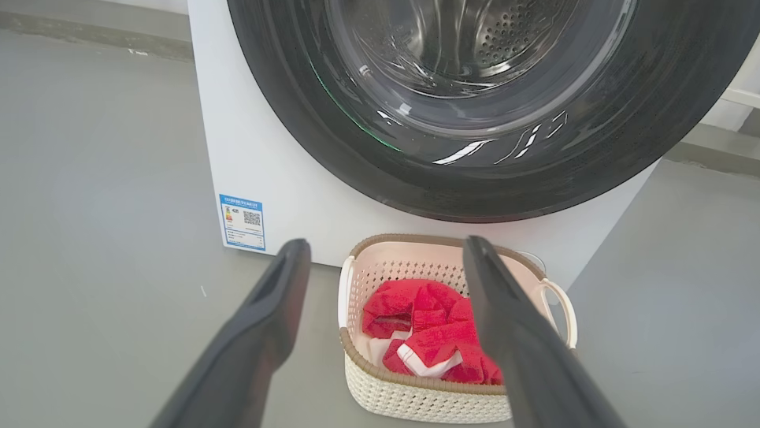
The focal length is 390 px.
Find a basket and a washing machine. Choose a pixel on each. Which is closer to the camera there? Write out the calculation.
Basket: at (391, 256), depth ≈ 56.7 cm
Washing machine: at (465, 61), depth ≈ 45.5 cm
Comparison: 45.5 < 56.7
Answer: washing machine
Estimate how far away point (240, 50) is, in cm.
44.7
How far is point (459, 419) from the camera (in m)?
0.44
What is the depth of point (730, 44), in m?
0.33
